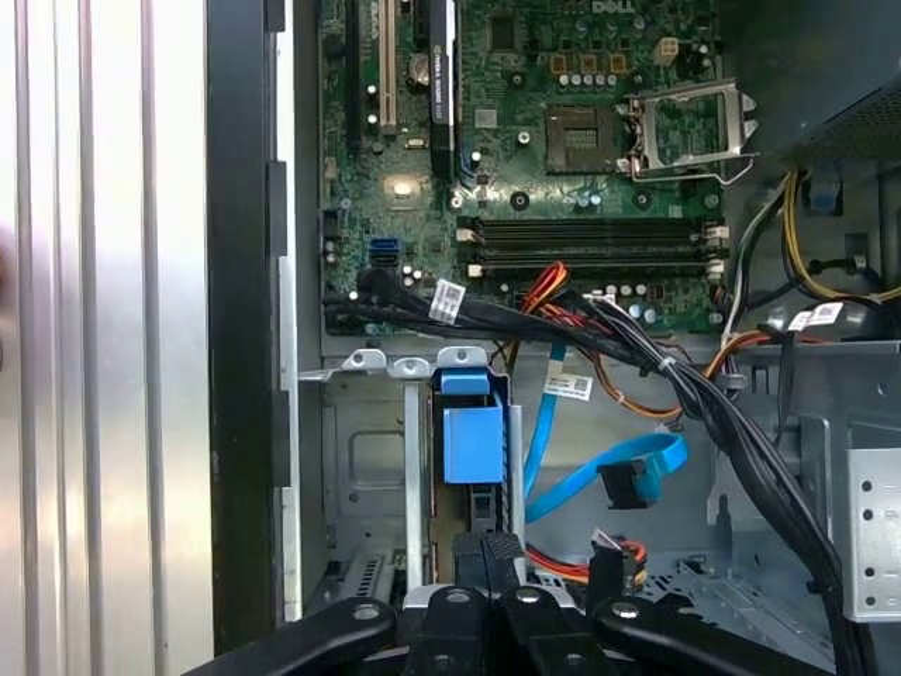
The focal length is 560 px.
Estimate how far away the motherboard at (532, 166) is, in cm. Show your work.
True span ≈ 22.9 cm
Endpoints: (323, 166), (707, 166)
Span in the image = 707 - 323 = 384 px
Distance from the camera = focal length * true span / span in the image = 560 * 22.9 / 384 = 33.4 cm
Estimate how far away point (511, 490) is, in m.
0.206
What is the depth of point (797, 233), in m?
0.350
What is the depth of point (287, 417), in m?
0.185
